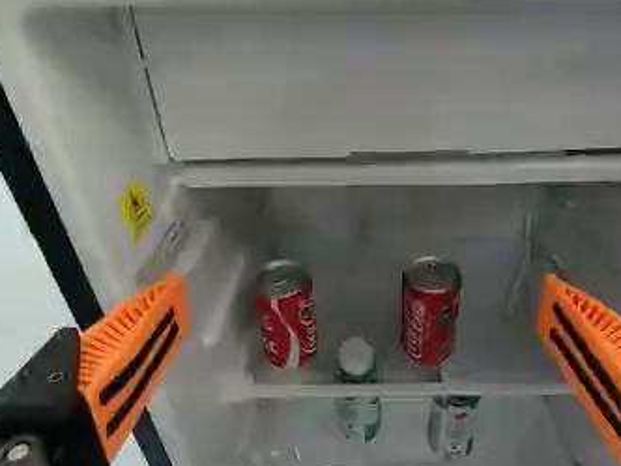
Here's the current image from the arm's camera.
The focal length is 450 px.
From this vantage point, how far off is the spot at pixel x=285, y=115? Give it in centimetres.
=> Around 29.3 cm
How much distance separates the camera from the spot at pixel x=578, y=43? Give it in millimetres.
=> Around 245 mm
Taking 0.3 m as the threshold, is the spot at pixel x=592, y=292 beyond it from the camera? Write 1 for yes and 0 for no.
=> 1
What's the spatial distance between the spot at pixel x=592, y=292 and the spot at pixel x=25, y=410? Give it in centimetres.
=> Around 52.3 cm
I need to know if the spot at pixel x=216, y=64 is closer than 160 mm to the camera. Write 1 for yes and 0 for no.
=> 0
